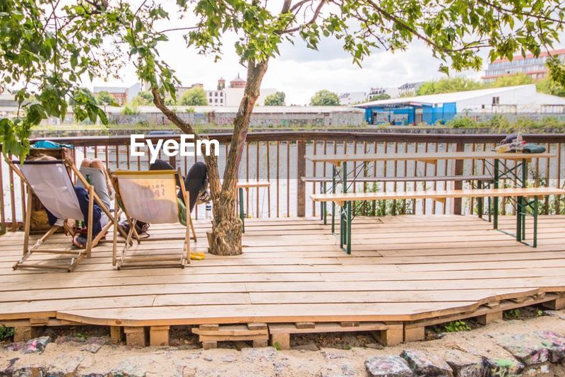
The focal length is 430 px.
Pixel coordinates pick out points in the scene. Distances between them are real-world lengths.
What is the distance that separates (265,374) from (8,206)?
8.91 m

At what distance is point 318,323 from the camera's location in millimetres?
2696

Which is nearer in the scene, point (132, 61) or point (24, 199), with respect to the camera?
point (132, 61)

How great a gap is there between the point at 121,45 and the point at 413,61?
7.00m

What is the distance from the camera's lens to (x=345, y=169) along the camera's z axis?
411cm

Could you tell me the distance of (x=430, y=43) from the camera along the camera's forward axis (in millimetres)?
3721

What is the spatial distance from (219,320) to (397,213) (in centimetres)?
350

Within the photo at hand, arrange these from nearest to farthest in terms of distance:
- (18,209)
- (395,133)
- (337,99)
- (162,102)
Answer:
(162,102) → (395,133) → (18,209) → (337,99)

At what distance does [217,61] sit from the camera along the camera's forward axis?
12.8 feet

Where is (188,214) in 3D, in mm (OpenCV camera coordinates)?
(-790, 212, 3579)

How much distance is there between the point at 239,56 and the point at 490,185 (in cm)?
465

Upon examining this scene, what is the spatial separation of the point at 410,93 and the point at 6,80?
2534 inches

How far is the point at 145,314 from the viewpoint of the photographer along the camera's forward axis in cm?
262

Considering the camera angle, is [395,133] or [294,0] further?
[395,133]

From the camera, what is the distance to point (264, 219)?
5106 millimetres

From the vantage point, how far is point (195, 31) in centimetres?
350

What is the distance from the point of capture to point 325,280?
3.23 meters

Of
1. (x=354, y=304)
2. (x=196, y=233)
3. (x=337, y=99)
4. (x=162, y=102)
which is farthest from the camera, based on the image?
(x=337, y=99)

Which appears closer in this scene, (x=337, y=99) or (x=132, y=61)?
(x=132, y=61)

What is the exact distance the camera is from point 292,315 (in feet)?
8.74

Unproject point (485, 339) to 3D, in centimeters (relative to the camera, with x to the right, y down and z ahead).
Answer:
(120, 89, 280)

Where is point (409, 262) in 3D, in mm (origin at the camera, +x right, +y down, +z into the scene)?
(1021, 587, 3690)

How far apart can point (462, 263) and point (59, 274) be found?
319 centimetres
